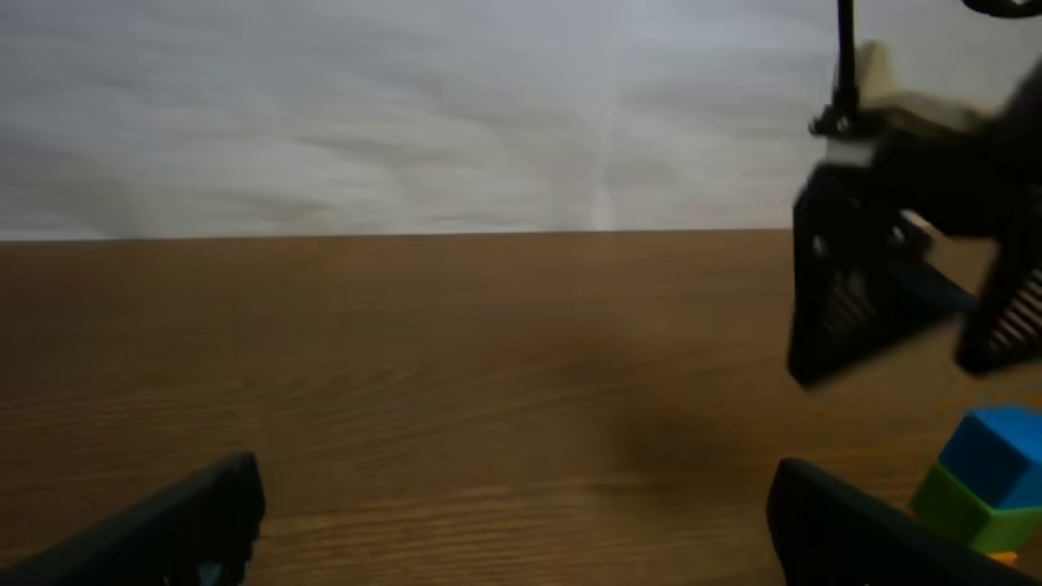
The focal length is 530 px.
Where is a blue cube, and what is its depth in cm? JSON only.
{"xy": [993, 450], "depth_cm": 21.2}
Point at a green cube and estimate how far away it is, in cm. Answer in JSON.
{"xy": [982, 528], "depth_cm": 21.6}
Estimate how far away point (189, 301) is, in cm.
47.2
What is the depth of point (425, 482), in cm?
31.7
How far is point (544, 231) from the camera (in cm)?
67.2
